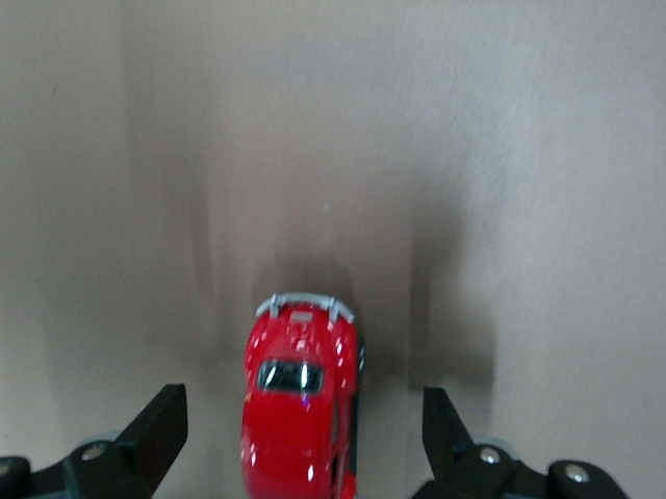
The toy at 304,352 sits 4.0 cm from the gripper's fingertips.
